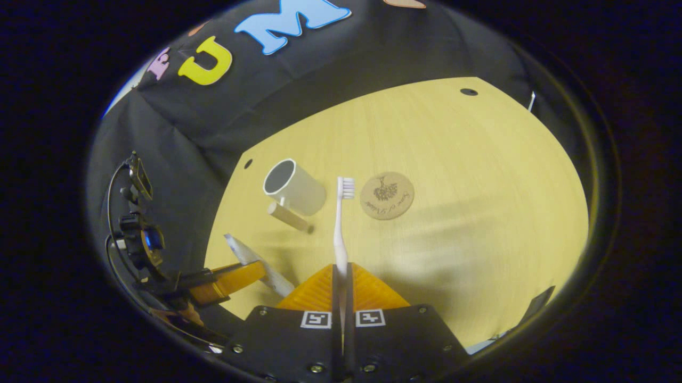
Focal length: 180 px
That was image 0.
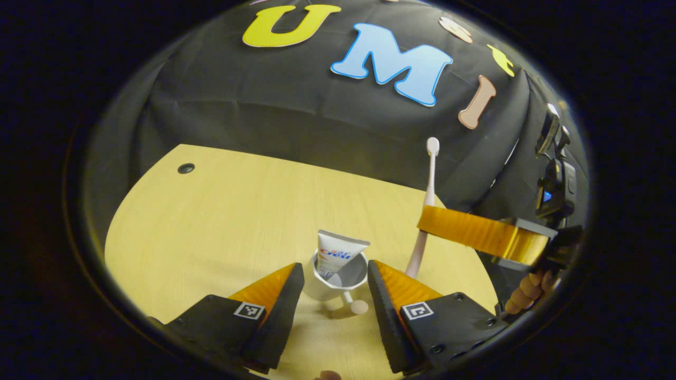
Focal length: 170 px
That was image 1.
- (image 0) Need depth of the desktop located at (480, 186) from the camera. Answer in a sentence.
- It's 20.7cm away.
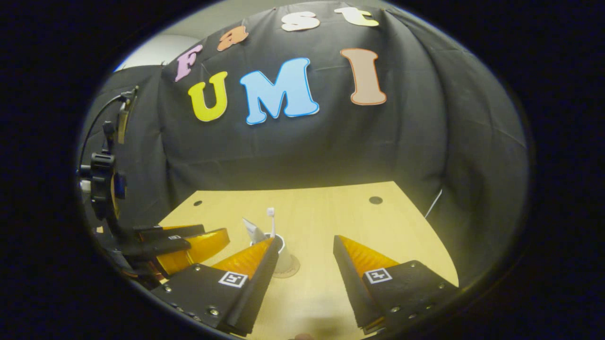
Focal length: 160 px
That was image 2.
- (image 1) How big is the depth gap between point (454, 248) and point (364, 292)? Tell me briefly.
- Around 20.0cm, I think.
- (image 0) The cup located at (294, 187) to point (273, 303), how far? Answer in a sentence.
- It comes to 26.4cm.
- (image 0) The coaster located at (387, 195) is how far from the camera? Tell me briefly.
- Depth: 27.8cm.
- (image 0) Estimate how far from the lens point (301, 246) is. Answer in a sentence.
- It's roughly 30.6cm from the lens.
